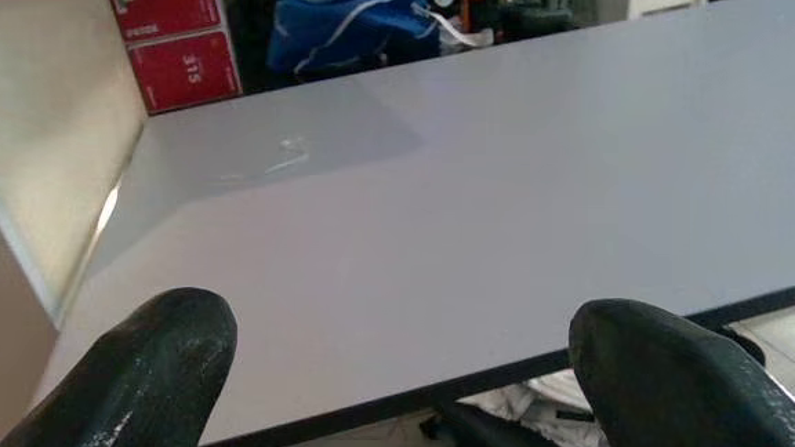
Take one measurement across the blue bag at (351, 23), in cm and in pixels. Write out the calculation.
Actual span ≈ 27.7 cm
Edges: (269, 39), (426, 10)
Span in pixels = √((426 - 269)² + (39 - 10)²) = 160 px
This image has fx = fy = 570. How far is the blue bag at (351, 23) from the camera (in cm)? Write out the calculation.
Distance from the camera = focal length × actual span / span in pixels = 570 × 27.7 / 160 = 98.7 cm
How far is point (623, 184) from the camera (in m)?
0.419
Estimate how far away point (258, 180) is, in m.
0.521
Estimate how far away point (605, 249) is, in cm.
34.6
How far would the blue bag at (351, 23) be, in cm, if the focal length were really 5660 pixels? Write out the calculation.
Distance from the camera = focal length × actual span / span in pixels = 5660 × 27.7 / 160 = 979.9 cm
